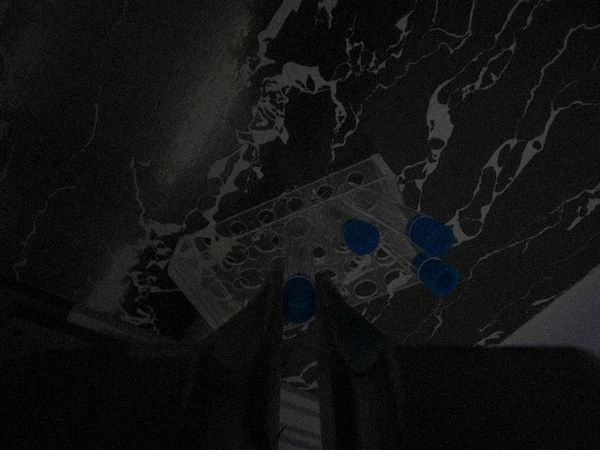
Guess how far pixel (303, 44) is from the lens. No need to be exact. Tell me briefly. 19 centimeters.
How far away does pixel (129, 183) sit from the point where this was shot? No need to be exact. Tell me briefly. 22 centimeters from the camera.
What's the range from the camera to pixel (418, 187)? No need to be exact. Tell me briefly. Approximately 23 centimeters.
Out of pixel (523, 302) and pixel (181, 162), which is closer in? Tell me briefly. Looks like pixel (181, 162).
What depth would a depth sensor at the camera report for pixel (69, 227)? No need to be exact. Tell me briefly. It's 23 centimeters away.
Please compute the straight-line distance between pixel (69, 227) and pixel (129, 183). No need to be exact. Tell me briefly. About 5 centimeters apart.
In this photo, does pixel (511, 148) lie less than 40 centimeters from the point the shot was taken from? Yes
